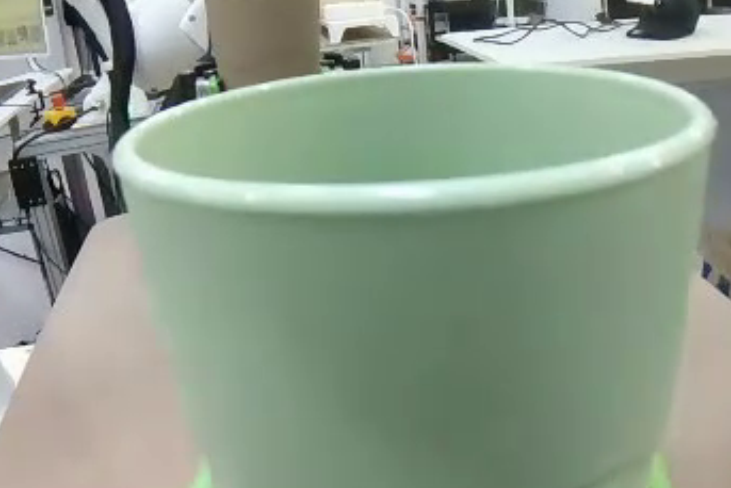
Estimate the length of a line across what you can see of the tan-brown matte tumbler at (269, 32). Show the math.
Real size ≈ 8.1 cm
Opposite edges: (209, 39), (317, 28)
Size in pixels = √((317 − 209)² + (39 − 28)²) = 109 px
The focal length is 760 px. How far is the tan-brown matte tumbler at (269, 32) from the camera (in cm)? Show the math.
Depth = focal length × real size / size in pixels = 760 × 8.1 / 109 = 56.5 cm
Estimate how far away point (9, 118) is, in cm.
228.1
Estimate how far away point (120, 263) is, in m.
0.82
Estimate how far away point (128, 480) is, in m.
0.47
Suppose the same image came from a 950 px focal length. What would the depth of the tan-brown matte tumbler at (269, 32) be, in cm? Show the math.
Depth = focal length × real size / size in pixels = 950 × 8.1 / 109 = 70.6 cm
